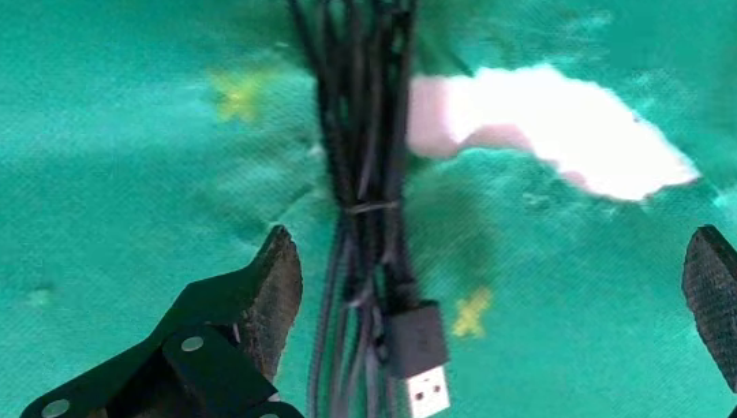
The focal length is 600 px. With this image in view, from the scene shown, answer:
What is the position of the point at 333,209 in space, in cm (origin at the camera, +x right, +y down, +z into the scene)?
(-0.9, 0.0, 17.3)

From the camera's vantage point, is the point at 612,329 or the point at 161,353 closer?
the point at 161,353

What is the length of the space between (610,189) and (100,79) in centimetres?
14.8

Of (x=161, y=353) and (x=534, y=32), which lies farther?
(x=534, y=32)

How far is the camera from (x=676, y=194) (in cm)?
18.0

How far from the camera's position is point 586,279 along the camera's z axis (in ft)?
0.593

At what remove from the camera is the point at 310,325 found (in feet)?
0.581

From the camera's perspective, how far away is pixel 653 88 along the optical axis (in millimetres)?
175

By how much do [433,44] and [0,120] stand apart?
0.375 feet

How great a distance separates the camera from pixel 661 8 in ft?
0.566

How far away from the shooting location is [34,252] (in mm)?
169

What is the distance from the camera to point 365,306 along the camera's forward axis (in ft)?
0.567

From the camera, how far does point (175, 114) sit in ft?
0.548

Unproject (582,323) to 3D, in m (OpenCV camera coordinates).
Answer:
(0.068, 0.036, 0.182)

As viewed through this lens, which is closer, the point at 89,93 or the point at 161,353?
the point at 161,353

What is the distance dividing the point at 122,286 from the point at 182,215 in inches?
0.98

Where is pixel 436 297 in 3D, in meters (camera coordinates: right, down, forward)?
(0.021, 0.026, 0.178)

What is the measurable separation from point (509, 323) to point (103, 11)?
0.142m

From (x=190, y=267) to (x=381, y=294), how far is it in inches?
2.09

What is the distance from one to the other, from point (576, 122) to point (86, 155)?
13.7 centimetres

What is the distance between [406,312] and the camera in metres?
0.172
